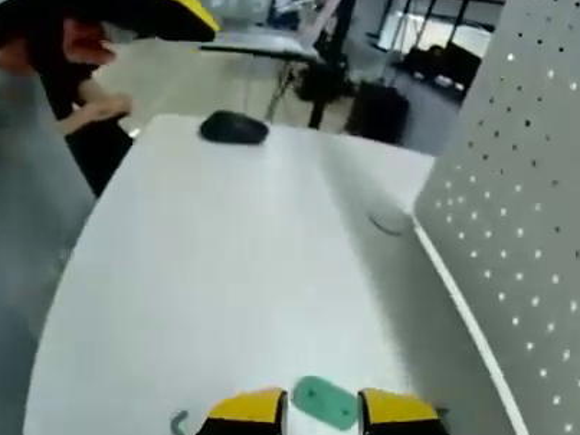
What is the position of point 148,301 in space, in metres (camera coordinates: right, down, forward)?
(-0.105, 0.059, 0.202)

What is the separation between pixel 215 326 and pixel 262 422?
0.13m

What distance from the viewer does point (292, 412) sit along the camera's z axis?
0.16m

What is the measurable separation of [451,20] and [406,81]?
270.7cm

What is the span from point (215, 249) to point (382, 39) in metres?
5.25

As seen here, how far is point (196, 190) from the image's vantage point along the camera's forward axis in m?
0.32

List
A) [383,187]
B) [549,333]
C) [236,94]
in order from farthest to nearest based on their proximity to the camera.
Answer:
[236,94]
[383,187]
[549,333]

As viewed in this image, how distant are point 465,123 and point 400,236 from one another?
147 mm

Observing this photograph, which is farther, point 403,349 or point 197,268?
point 197,268

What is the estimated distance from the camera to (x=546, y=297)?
6.36 inches

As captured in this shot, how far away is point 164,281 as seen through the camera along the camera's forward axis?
220 millimetres

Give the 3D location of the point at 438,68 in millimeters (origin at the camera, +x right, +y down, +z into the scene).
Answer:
(1276, -1383, 2278)

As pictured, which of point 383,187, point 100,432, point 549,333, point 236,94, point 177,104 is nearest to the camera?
point 100,432

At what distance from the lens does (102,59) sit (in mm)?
183

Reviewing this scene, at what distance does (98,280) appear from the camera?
20.4 cm

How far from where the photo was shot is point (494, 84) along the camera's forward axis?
0.735ft

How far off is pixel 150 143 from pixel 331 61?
22.07 inches

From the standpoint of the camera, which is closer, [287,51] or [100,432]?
[100,432]

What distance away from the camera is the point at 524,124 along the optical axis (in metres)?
0.19

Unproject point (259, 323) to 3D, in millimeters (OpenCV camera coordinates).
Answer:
(-23, 75, 209)

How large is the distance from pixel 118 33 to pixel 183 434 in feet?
0.82

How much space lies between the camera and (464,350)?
0.706 feet

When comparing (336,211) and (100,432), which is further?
(336,211)
